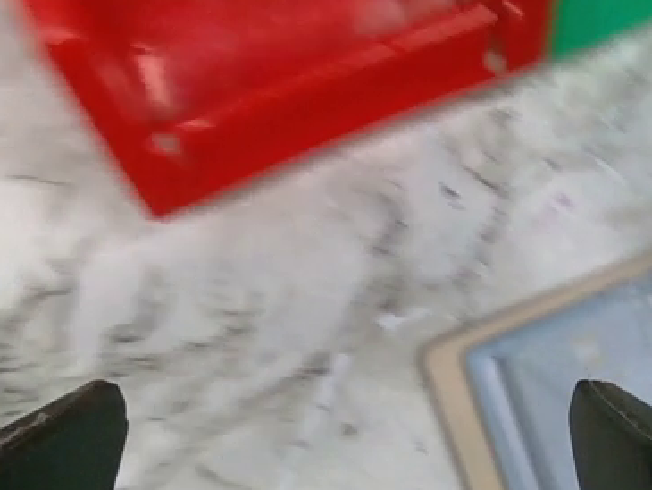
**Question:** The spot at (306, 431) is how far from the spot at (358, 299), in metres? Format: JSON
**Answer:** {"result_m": 0.047}

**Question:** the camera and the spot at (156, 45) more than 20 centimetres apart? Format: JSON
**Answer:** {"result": true}

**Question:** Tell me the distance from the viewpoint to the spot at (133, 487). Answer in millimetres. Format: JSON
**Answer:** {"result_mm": 246}

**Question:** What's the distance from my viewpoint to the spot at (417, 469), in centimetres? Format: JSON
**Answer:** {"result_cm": 25.7}

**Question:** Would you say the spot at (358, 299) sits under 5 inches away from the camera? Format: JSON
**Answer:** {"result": false}

